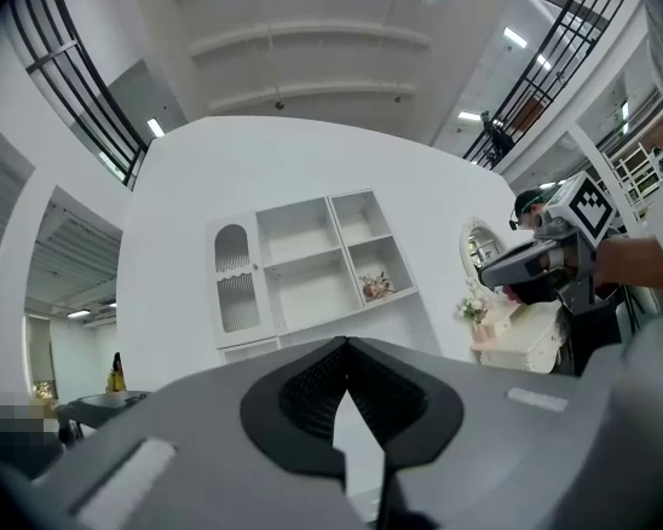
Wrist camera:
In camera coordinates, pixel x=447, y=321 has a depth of 1.02 m.
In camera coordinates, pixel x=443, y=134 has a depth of 3.91 m.
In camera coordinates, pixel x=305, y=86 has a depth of 2.77 m.
